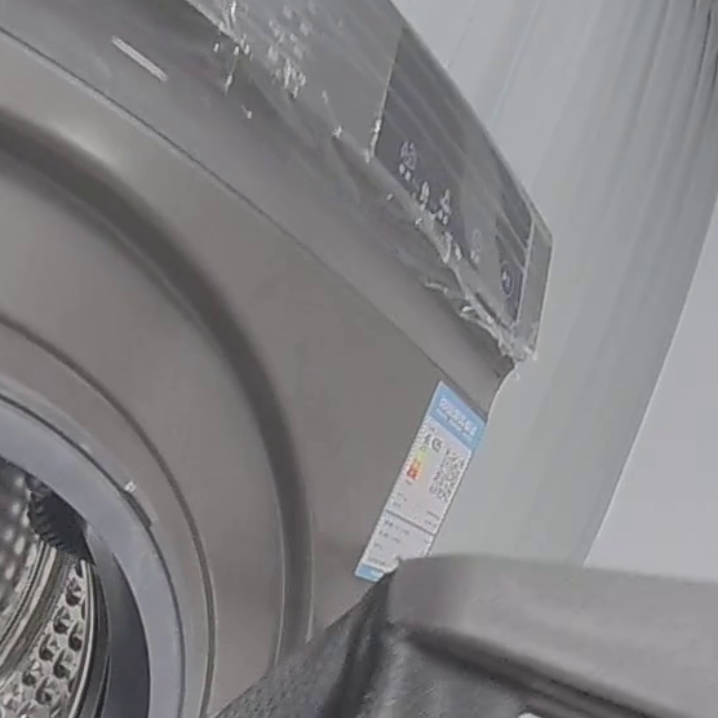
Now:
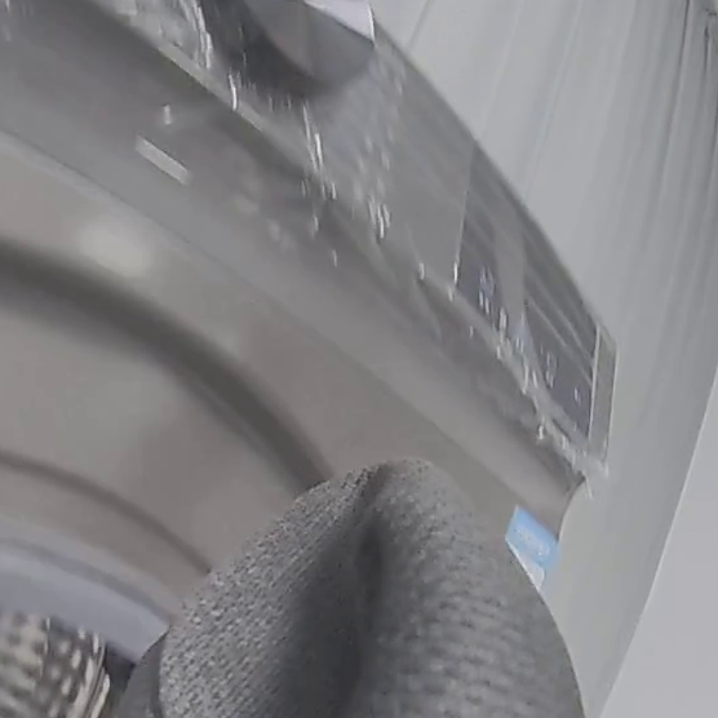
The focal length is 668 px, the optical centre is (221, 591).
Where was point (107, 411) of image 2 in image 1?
[22, 247]
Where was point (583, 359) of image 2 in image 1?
[514, 244]
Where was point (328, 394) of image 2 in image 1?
[240, 246]
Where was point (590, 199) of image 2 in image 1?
[564, 123]
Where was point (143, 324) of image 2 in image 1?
[57, 166]
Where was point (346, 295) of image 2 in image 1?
[260, 152]
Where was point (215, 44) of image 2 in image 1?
out of view
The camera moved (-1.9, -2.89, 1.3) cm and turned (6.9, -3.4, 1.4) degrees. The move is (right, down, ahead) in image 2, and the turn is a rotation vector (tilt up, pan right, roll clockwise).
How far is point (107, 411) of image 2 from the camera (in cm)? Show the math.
In image 1: (22, 247)
Lens distortion: too large to triangulate
Depth by eye ≈ 18.9 cm
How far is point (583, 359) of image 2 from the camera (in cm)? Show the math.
In image 1: (514, 244)
Lens distortion: too large to triangulate
Depth by eye ≈ 32.2 cm
